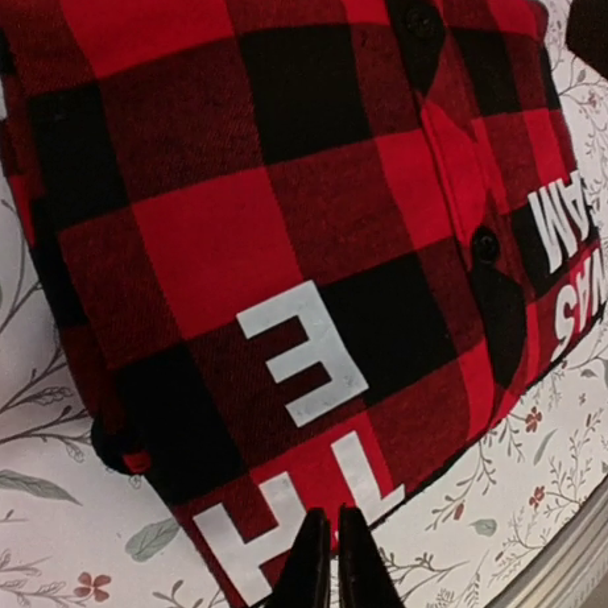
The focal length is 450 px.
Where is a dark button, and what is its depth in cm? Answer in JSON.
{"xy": [486, 243], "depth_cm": 15.7}
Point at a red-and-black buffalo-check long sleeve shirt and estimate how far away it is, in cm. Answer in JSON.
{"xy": [306, 215], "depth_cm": 12.8}
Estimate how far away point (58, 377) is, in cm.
12.5
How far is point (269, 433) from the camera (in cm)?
11.6
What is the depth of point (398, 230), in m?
0.141
